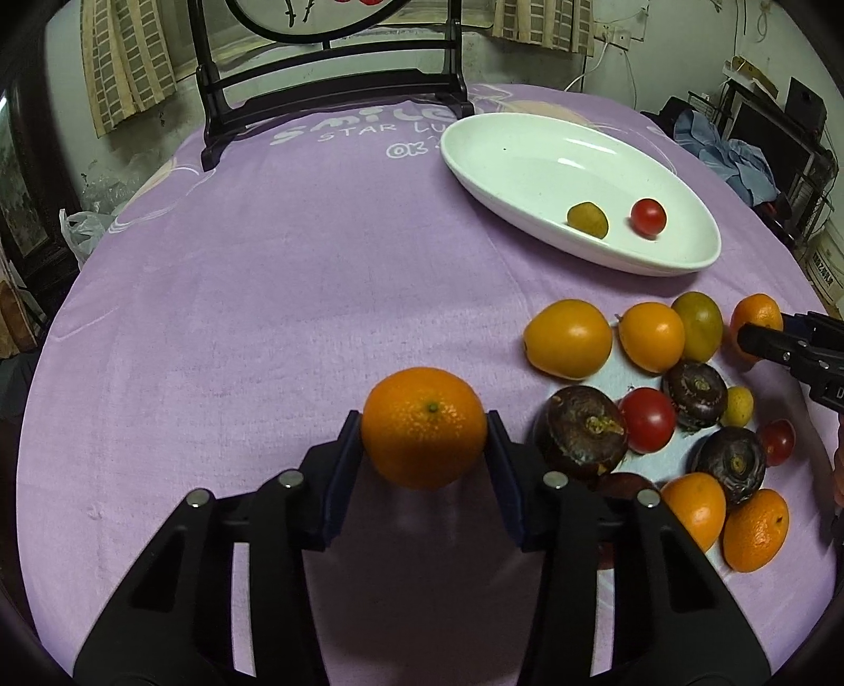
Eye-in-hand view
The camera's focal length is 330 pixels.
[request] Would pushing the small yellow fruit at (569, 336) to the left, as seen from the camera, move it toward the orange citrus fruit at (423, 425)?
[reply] Yes
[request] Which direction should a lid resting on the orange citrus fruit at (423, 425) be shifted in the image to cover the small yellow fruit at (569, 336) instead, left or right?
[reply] Right
